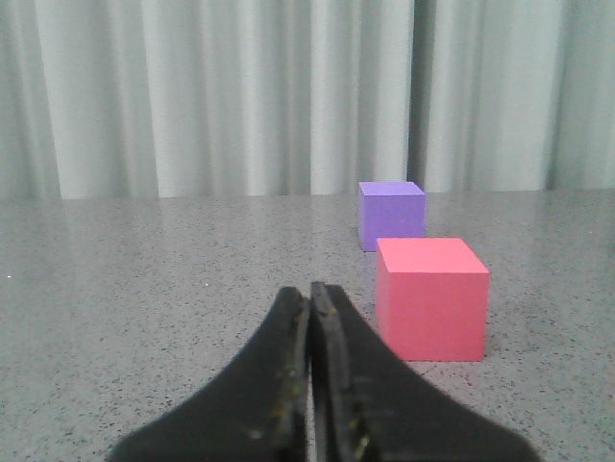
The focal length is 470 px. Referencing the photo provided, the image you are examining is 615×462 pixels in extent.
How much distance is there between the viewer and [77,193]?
0.71 metres

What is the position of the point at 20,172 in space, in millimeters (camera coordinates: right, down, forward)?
(-440, -56, 726)

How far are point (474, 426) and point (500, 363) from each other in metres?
0.26

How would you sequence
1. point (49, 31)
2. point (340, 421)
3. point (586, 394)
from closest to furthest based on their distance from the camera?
point (340, 421), point (586, 394), point (49, 31)

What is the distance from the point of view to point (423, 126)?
71.6cm

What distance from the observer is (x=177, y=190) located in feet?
2.38

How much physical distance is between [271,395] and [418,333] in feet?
0.79

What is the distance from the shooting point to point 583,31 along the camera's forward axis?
2.262ft

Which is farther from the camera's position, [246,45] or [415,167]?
[415,167]

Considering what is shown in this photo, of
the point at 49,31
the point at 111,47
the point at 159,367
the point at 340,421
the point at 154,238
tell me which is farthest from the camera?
the point at 111,47

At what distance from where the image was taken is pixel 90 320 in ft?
1.17

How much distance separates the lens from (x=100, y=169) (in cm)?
72.5

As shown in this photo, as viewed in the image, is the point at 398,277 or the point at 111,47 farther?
the point at 111,47

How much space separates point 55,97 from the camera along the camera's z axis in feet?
2.20

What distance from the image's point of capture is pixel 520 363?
0.969ft

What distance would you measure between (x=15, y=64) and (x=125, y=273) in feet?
1.45

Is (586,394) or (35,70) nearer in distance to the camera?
(586,394)

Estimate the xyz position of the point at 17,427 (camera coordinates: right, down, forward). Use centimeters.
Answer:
(-15.3, 11.4, 24.9)

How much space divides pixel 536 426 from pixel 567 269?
0.758 ft

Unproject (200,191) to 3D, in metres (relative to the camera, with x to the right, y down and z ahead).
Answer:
(-0.171, -0.029, 0.745)

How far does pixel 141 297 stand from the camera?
393 mm

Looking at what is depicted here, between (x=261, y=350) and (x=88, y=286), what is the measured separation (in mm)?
382

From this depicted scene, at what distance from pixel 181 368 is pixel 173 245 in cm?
23.4
